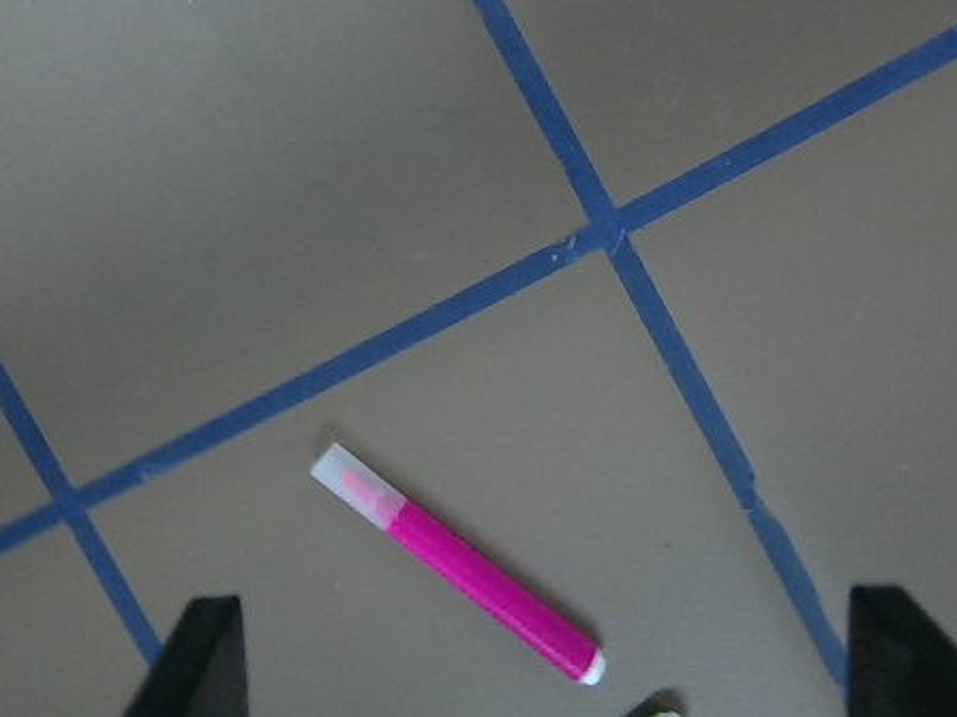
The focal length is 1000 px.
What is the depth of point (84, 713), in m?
0.409
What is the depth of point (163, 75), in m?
0.373
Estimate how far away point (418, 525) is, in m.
0.377
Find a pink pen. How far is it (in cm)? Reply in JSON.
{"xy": [341, 471], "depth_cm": 38.1}
